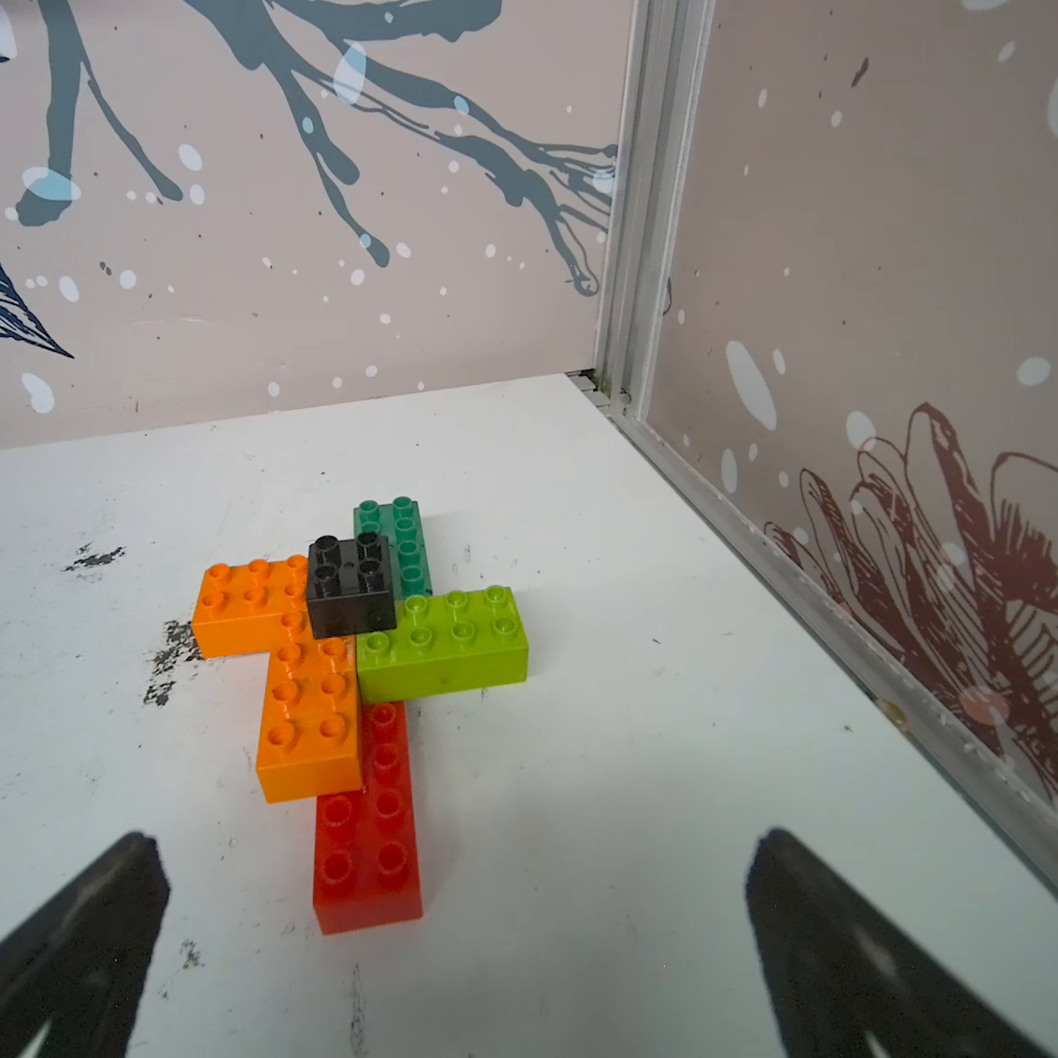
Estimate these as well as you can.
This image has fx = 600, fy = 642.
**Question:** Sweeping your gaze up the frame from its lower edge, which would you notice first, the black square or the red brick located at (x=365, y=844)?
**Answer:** The red brick

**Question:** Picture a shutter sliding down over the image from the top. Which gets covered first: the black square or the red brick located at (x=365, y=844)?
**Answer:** The black square

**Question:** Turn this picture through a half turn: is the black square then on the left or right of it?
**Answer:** Right

